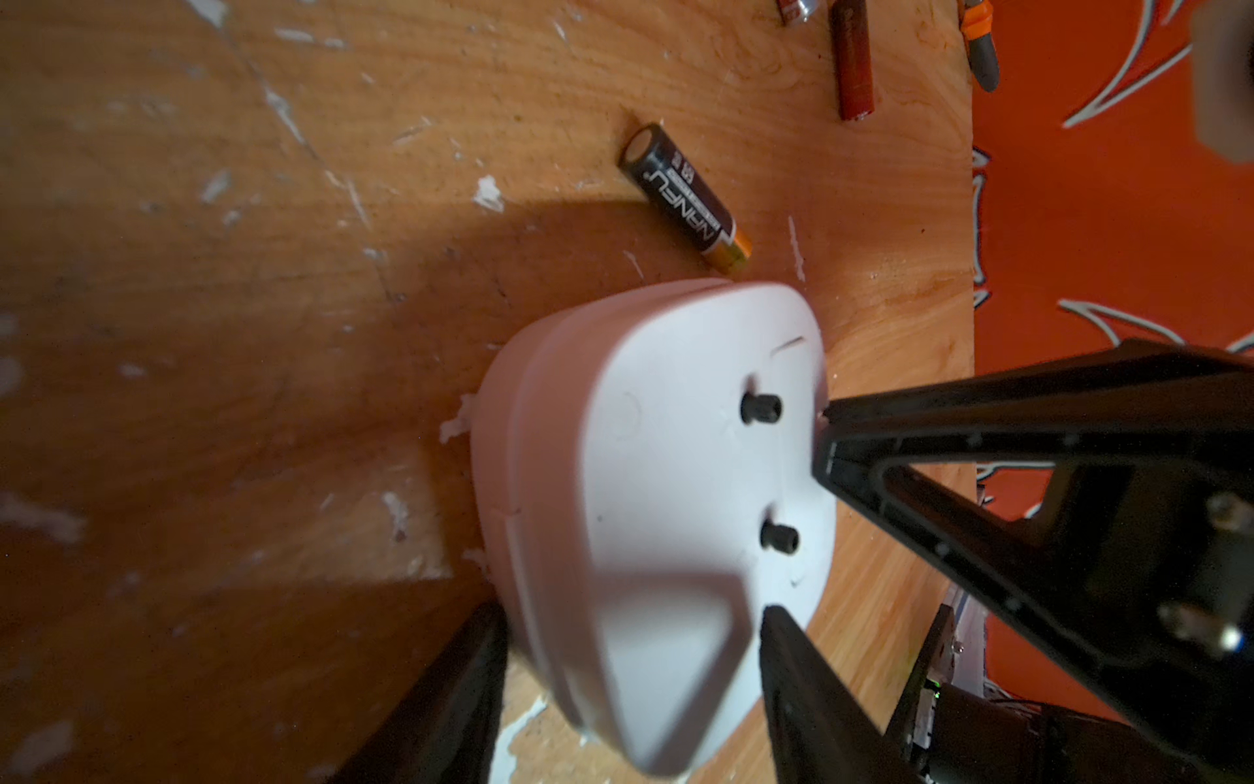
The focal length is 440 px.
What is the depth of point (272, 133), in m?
0.07
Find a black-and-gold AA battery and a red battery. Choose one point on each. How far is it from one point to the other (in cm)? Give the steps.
Black-and-gold AA battery: at (655, 164), depth: about 11.2 cm
Red battery: at (851, 39), depth: about 20.2 cm
Difference across the image: about 13.4 cm
Depth difference = 20.2 - 11.2 = 9.0 cm
Straight-line distance = sqrt(difference across the image^2 + depth difference^2) = sqrt(13.4^2 + 9.0^2) = 16.1 cm
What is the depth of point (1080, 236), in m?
0.44
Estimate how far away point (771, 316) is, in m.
0.10
